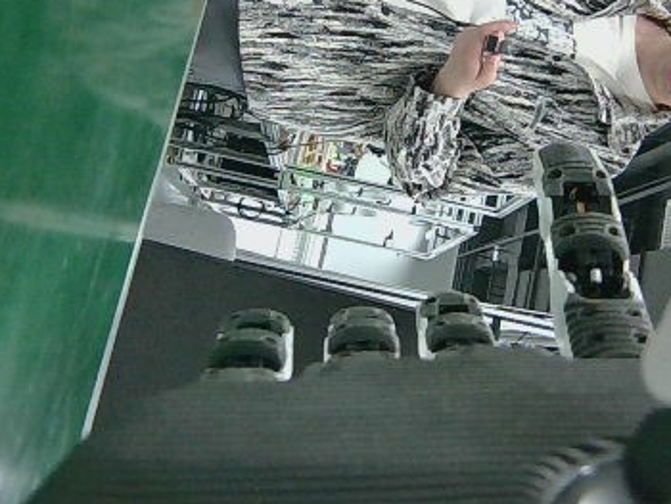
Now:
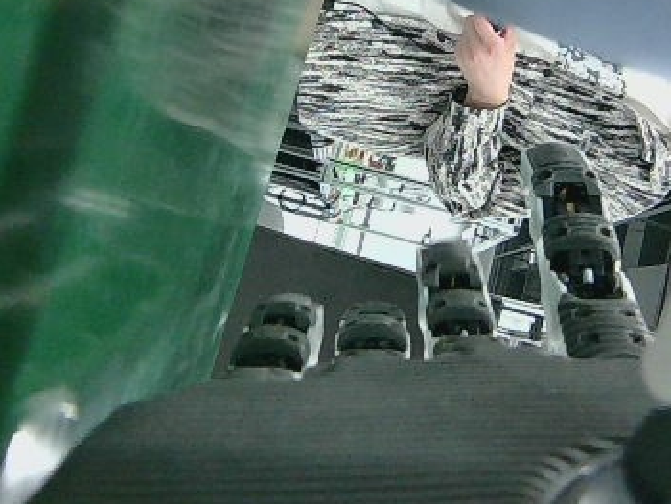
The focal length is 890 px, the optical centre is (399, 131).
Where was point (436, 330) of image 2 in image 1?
hidden
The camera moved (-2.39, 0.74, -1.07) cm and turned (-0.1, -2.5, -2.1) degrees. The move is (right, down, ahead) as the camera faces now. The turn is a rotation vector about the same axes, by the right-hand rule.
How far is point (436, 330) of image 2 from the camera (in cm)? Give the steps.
Match in image 1: hidden, so can't triangulate
Depth by eye ≈ 23.5 cm
